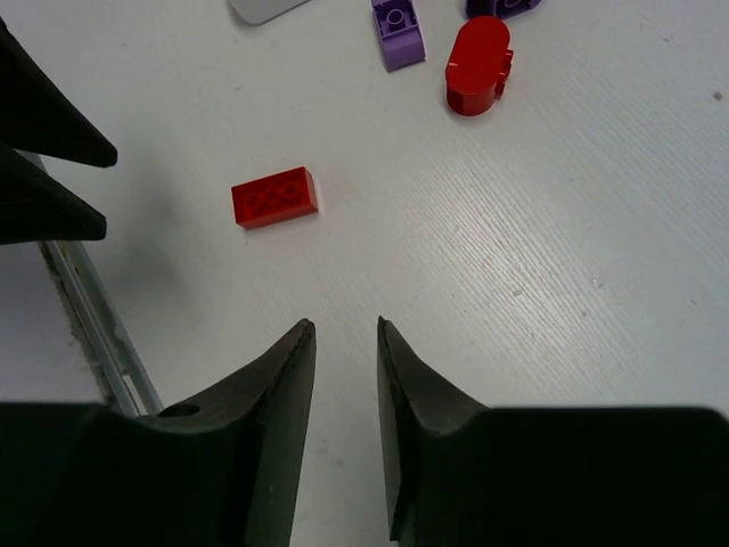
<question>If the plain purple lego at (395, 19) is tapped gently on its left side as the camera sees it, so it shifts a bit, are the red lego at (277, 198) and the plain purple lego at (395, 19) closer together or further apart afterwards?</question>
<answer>Further apart</answer>
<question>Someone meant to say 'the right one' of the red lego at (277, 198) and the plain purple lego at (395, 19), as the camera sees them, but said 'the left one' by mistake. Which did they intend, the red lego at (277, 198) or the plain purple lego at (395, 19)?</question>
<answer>The plain purple lego</answer>
